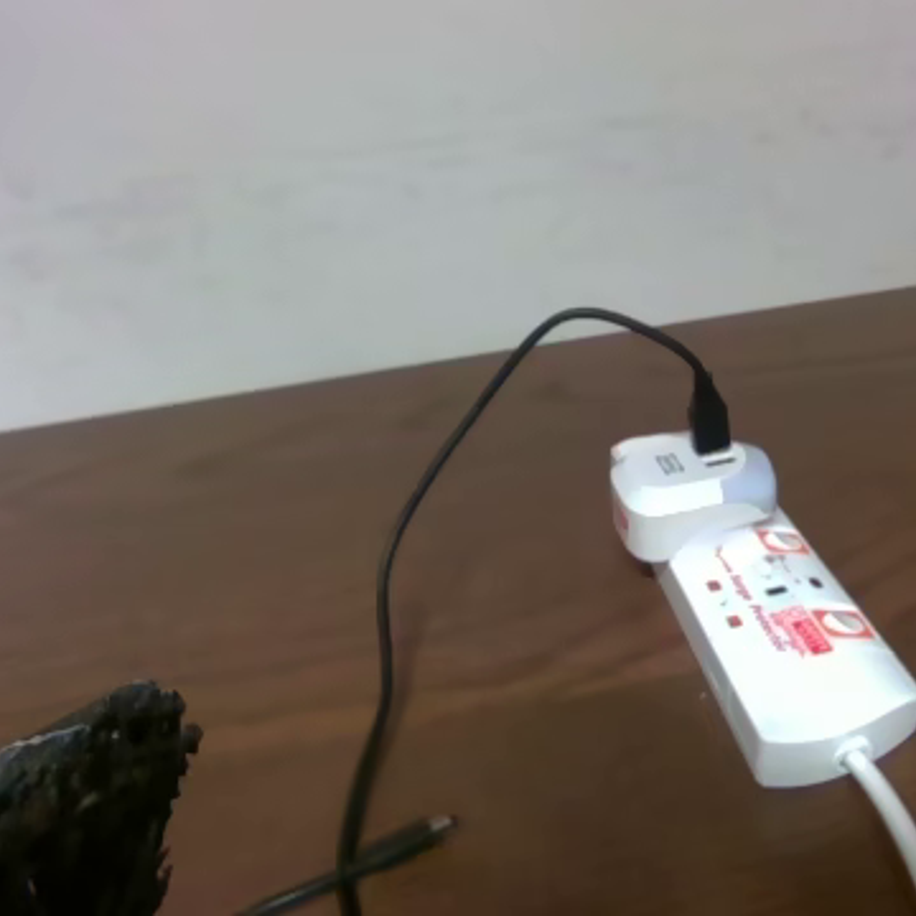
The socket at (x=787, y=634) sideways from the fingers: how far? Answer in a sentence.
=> The lateral move that lines the hand up with the socket at (x=787, y=634) is 7.8 cm right.
